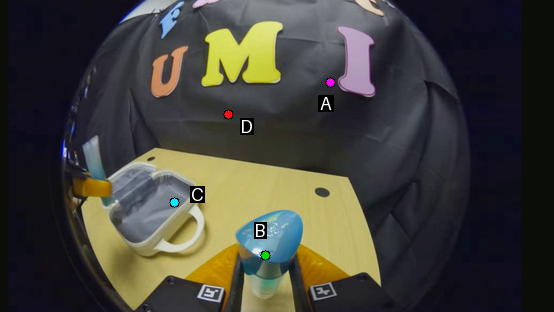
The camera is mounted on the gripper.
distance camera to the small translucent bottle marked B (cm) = 8
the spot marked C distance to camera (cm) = 42
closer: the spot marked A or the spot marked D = spot marked A
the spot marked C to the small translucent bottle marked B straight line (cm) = 45
